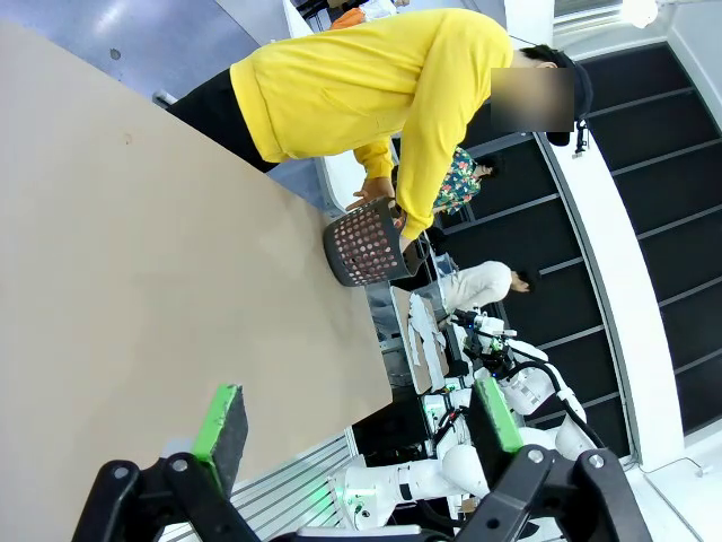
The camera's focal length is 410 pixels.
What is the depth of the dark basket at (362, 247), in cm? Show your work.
Actual size: about 20.6 cm
Edge pixels: (353, 211), (389, 279)
Size in the image = sqrt((389 - 353)^2 + (279 - 211)^2) = 77 px
Depth = focal length * actual size / size in the image = 410 * 20.6 / 77 = 109.7 cm
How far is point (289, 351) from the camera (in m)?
0.762
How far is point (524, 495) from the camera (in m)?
0.085
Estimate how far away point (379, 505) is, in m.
0.988
